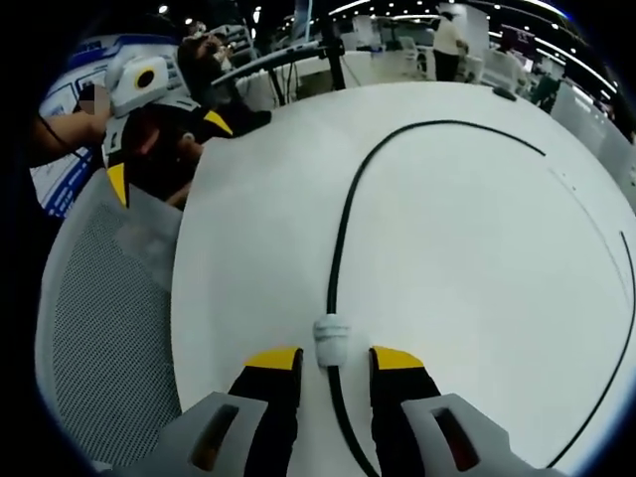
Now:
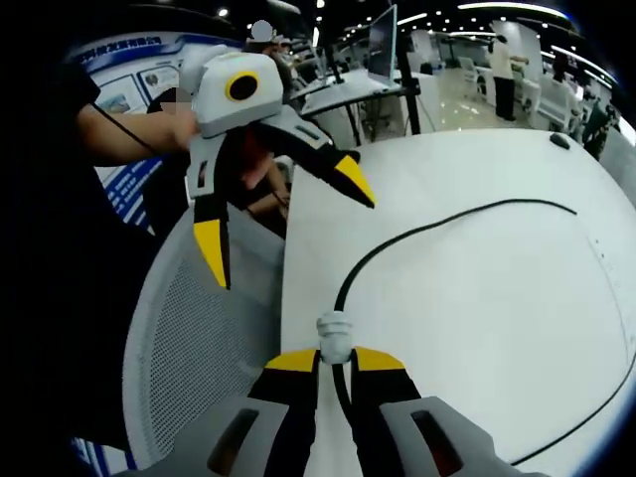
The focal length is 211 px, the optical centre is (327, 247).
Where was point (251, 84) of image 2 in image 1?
moved
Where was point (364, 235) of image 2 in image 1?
[264, 184]
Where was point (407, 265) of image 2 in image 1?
[316, 207]
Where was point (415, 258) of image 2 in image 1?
[327, 198]
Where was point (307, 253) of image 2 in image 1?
[202, 218]
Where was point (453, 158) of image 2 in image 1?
[379, 104]
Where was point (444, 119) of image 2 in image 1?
hidden
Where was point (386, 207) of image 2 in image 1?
[293, 153]
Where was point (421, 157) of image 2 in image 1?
[341, 107]
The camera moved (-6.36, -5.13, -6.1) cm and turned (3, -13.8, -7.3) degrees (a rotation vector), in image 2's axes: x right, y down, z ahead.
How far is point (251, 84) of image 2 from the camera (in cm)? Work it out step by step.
In image 1: it moved, so can't triangulate
Depth ≈ 11.2 cm
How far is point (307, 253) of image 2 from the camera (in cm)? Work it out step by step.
In image 1: (202, 218)
Lens distortion: too large to triangulate
Depth ≈ 33.1 cm
